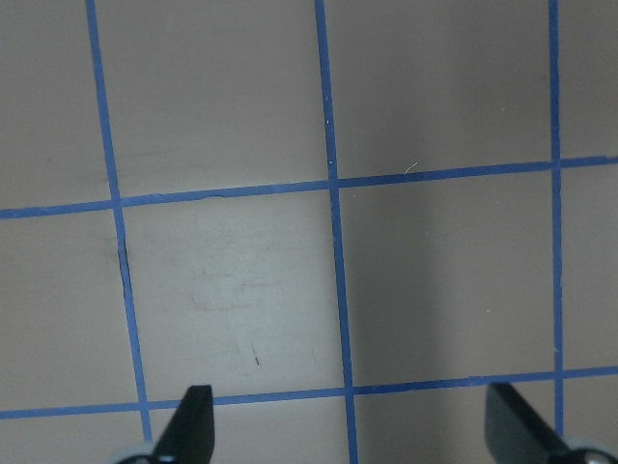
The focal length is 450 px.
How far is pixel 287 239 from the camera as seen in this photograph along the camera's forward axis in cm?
49.7

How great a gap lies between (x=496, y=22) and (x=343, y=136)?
19.8 cm

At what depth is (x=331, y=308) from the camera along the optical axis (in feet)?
1.661

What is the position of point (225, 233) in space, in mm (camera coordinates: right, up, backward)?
(-98, -2, -497)

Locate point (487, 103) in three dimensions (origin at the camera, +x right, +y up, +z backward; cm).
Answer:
(18.6, 13.6, -47.7)

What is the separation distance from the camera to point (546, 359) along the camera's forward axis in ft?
1.670

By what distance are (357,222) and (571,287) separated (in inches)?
9.85

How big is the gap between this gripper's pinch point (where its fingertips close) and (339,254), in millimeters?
340

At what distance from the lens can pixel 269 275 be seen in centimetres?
50.2

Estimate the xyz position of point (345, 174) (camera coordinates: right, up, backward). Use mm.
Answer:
(35, 62, -488)

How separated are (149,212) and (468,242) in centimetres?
35.6

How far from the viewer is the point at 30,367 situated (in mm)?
519

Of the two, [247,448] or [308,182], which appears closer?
[308,182]

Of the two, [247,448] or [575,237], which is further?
[247,448]

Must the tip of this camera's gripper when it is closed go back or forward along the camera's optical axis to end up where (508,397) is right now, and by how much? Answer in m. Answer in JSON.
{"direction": "back", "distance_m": 0.028}

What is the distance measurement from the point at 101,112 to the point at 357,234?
0.308 meters

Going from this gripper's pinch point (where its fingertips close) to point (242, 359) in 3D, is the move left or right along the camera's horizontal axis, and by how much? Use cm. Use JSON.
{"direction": "left", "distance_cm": 9.3}

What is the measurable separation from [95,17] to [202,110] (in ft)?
0.483

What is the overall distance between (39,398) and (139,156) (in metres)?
0.311

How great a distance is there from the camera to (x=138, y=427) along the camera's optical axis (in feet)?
1.726

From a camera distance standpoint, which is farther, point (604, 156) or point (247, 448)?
point (247, 448)

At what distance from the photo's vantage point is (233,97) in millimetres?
479

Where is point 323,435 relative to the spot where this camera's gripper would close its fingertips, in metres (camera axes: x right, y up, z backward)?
(0.001, -0.181, -0.364)

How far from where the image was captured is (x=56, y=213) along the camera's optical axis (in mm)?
497

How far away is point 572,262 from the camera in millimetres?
496
